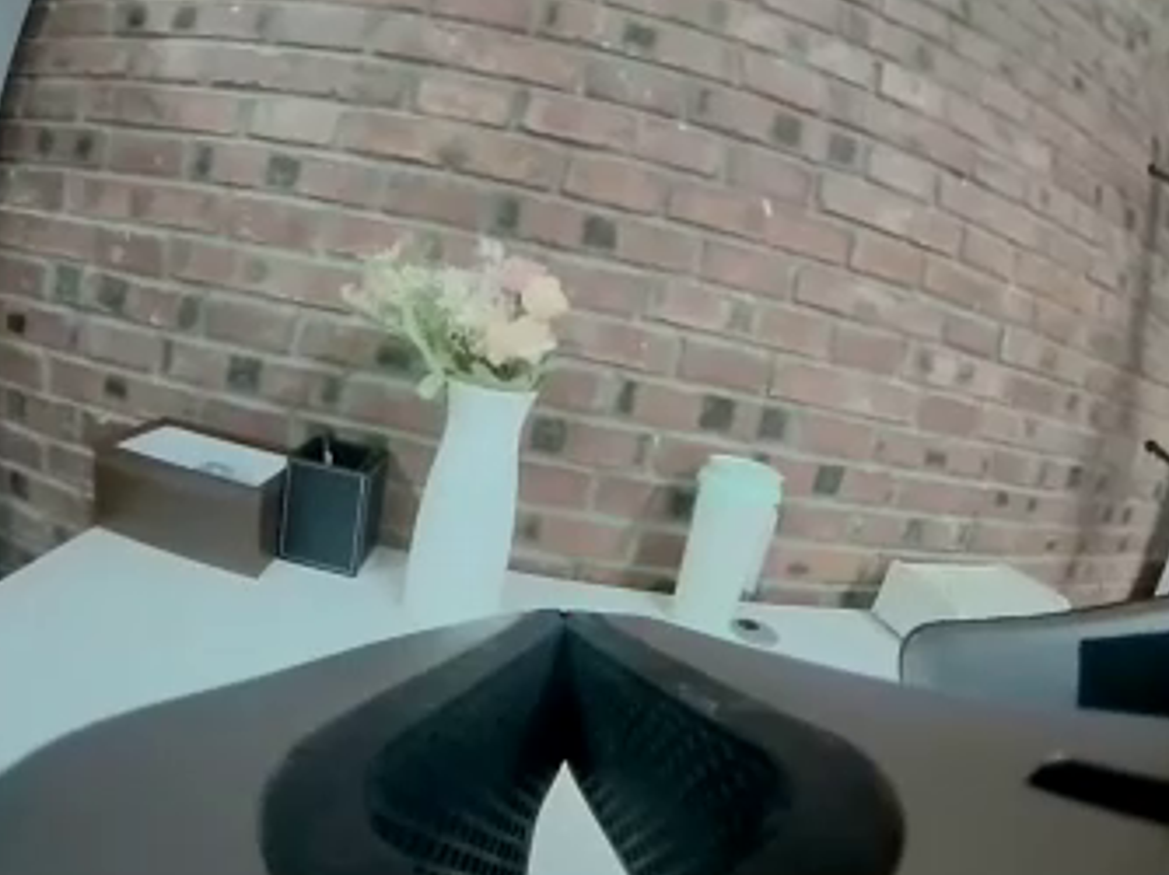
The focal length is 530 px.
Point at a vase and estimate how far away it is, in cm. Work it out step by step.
Pixel: (463, 526)
Edge pixels: (420, 496), (512, 513)
Apparent size = sqrt((512 - 420)^2 + (513 - 496)^2) = 94 px
Physical size ≈ 8.4 cm
Depth = focal length * physical size / apparent size = 530 * 8.4 / 94 = 47.4 cm
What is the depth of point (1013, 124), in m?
0.580
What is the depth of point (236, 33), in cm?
50.6
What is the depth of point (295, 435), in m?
0.571
